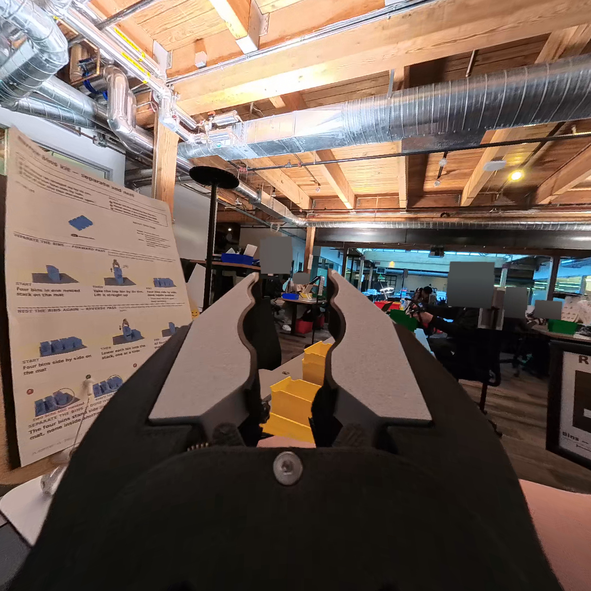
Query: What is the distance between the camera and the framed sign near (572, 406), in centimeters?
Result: Somewhere near 65.1 centimeters.
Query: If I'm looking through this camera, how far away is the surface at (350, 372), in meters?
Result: Roughly 0.075 meters from the viewpoint.
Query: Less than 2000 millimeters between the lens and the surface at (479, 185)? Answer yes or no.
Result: no
